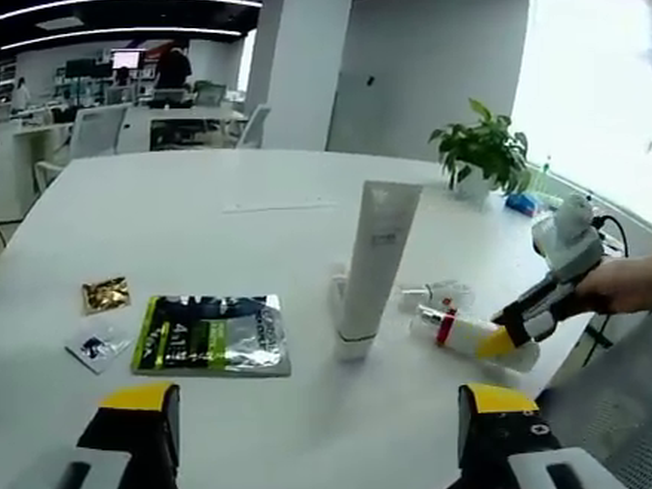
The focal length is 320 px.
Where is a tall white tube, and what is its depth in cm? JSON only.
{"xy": [373, 262], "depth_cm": 26.2}
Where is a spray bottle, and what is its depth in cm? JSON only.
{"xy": [476, 333], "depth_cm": 32.1}
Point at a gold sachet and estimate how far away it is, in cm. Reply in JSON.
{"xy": [106, 293], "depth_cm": 32.8}
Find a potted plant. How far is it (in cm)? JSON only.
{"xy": [483, 150], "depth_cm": 92.0}
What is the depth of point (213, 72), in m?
5.31
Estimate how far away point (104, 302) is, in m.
0.32
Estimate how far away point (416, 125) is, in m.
3.02
